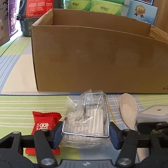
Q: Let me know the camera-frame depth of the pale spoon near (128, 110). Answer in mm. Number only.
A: 232
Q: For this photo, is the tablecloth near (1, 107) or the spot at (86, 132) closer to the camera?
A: spot at (86, 132)
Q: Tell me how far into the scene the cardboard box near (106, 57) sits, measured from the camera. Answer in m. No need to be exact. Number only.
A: 0.21
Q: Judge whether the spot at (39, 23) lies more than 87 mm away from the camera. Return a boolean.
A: true
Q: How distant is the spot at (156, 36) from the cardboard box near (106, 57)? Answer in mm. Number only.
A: 259
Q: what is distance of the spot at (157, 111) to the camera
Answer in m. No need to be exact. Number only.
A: 0.18
